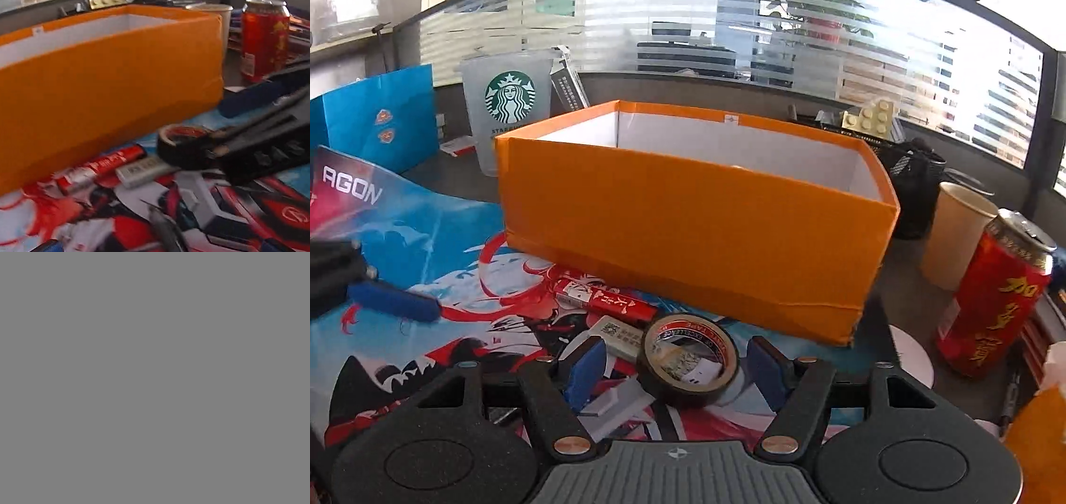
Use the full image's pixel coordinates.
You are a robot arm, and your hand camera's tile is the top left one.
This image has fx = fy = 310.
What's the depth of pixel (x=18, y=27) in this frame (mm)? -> 476mm
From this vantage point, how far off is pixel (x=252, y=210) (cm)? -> 19.9cm
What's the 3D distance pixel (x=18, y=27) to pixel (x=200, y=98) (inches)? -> 13.9in
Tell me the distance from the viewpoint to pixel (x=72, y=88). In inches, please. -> 9.2in
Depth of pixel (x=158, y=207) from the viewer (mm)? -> 210mm
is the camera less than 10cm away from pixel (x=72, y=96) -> No
